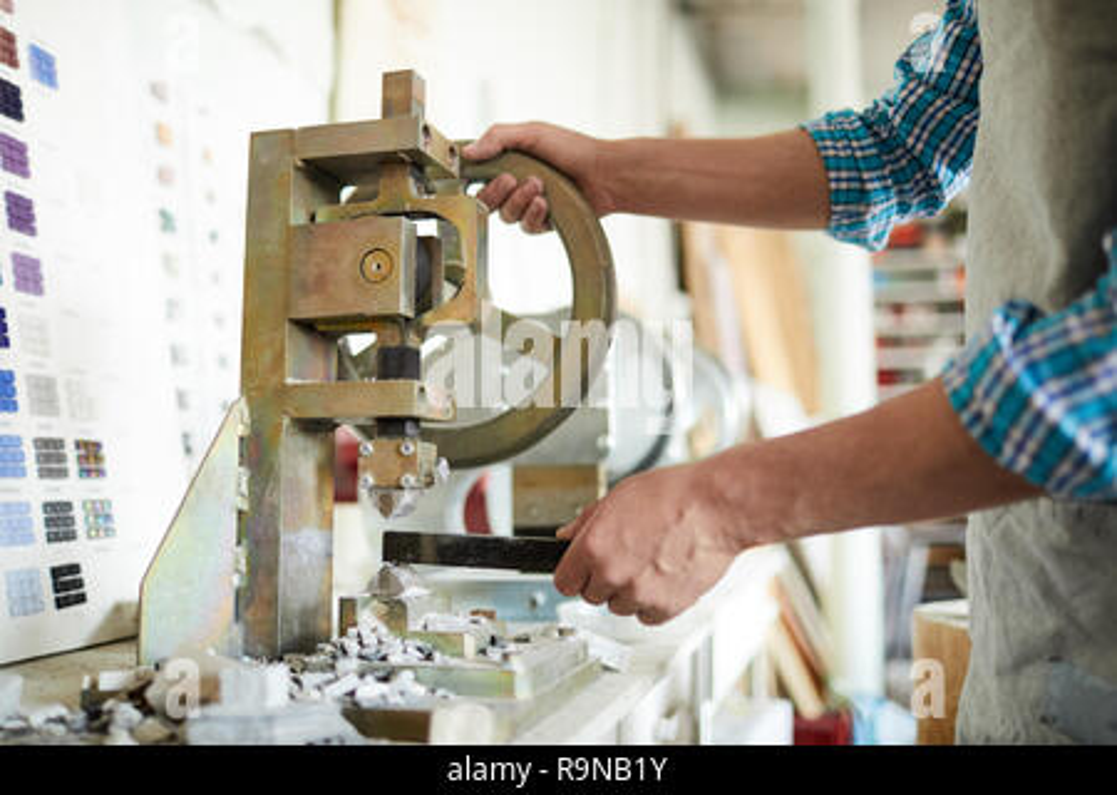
the hand press machine z-depth = 85.6cm
more remote of the spot at pixel column 954, row 85 and the spot at pixel column 994, row 488 = the spot at pixel column 954, row 85
the spot at pixel column 1078, row 393 depth estimate = 68.4cm
